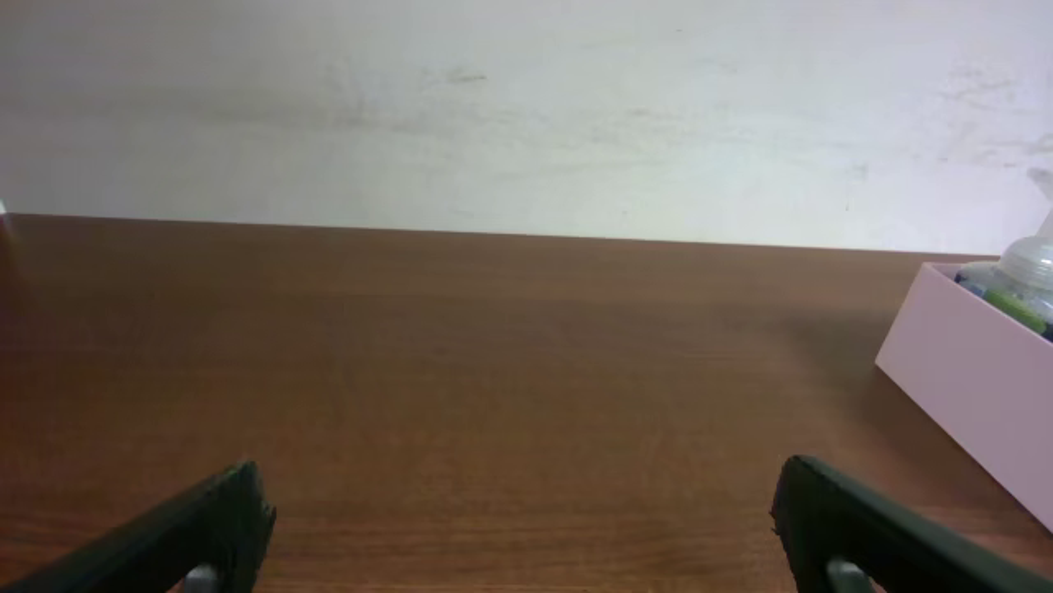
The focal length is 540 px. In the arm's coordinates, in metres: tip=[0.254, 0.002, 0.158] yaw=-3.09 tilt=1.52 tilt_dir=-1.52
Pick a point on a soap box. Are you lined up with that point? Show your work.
Soap box: pixel (966, 361)
Where the gripper would land if lowered straight down: below the image
Error right in the image ≈ 0.304 m
Error up in the image ≈ 0.227 m
Image right, in the arm's axes = (cos(yaw), sin(yaw)) = (cos(-3.09), sin(-3.09)) = (-0.999, -0.052)
Image up, in the arm's axes = (-sin(yaw), cos(yaw)) = (0.052, -0.999)
Move = error right × image right + error up × image up = 0.304 × (-0.999, -0.052) + 0.227 × (0.052, -0.999) = (-0.292, -0.243) m
New position = tip + move = (0.254, 0.002) + (-0.292, -0.243) = (-0.038, -0.241) m
Length of the move = √((-0.292)² + (-0.243)²) = 0.380 m
Lined up (within 0.02 m)? 0.380 ≥ 0.02, so no
